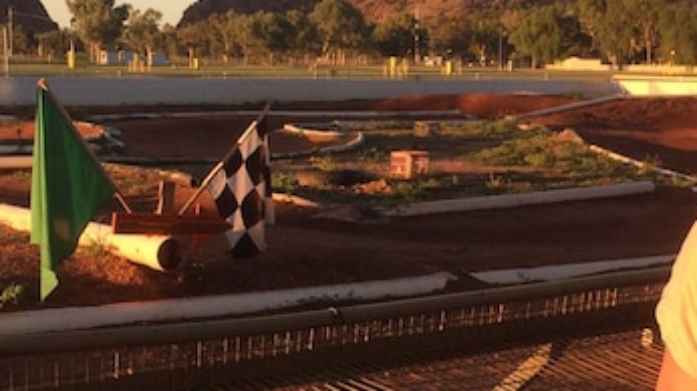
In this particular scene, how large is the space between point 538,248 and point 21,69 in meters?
44.6

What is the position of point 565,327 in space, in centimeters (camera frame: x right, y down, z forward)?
(79, 48, 424)

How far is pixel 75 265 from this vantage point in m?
10.9

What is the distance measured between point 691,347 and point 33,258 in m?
10.1

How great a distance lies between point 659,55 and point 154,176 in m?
64.1

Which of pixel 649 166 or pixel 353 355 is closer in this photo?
pixel 353 355

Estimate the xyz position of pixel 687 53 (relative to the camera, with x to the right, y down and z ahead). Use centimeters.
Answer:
(2126, -891, 7141)

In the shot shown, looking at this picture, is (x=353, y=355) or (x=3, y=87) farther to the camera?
(x=3, y=87)

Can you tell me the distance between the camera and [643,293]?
4.52 meters

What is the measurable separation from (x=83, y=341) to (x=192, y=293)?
7.24 metres

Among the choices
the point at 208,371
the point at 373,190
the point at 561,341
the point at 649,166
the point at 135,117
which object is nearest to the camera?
the point at 208,371

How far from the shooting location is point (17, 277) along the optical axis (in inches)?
418

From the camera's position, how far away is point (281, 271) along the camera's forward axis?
36.9 ft

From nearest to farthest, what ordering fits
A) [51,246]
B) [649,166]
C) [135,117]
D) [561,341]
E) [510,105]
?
[561,341], [51,246], [649,166], [135,117], [510,105]

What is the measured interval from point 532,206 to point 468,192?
1.52m

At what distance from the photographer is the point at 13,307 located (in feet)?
32.3

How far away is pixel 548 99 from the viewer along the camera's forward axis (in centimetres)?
4242

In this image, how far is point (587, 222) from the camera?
15781 mm

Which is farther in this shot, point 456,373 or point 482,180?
point 482,180

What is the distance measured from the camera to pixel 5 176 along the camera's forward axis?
1889cm

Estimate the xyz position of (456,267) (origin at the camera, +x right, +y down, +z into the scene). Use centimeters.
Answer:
(113, 74, 1220)

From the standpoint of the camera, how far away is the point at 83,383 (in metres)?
3.41

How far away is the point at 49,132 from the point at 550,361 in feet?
16.3
